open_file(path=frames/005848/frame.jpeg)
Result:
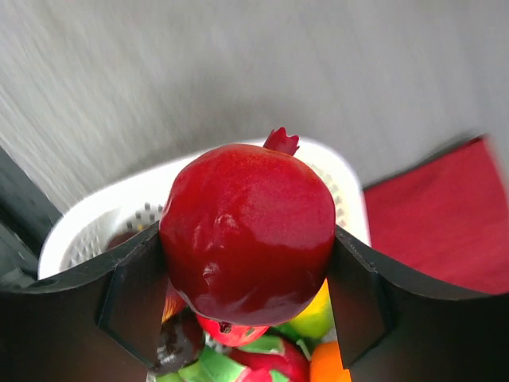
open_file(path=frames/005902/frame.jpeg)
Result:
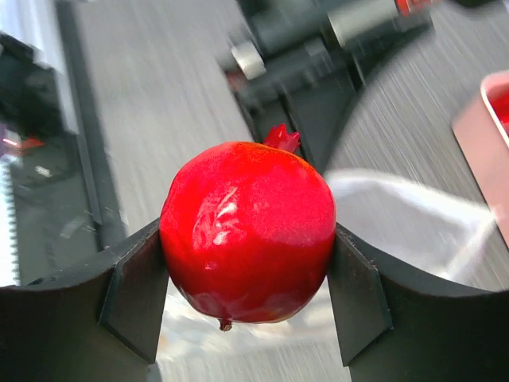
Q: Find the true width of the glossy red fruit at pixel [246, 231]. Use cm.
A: About 6.6 centimetres.
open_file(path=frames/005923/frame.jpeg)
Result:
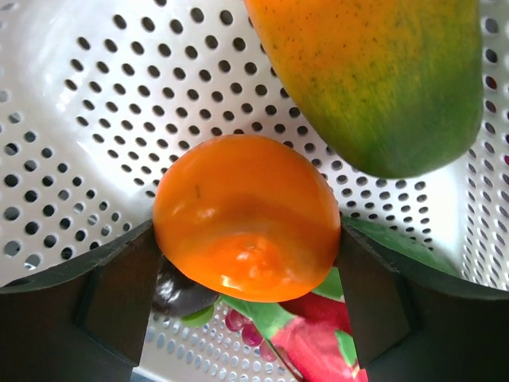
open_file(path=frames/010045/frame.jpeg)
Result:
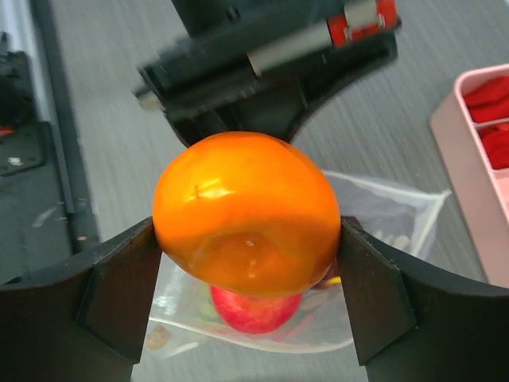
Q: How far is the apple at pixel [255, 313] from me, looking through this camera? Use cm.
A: About 22.5 centimetres.
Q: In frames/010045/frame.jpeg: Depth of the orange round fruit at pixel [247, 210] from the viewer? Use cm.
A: About 11.0 centimetres.
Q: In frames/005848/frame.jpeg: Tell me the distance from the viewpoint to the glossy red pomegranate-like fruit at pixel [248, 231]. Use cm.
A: About 10.2 centimetres.
